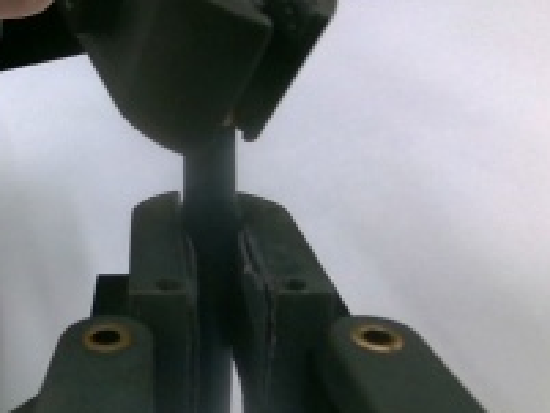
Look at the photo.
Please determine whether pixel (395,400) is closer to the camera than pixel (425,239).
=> yep
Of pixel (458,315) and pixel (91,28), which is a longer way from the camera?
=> Pixel (458,315), it's more distant.
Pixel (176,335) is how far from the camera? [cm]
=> Depth: 7.5 centimetres.
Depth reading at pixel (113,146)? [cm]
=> Approximately 36.2 centimetres.
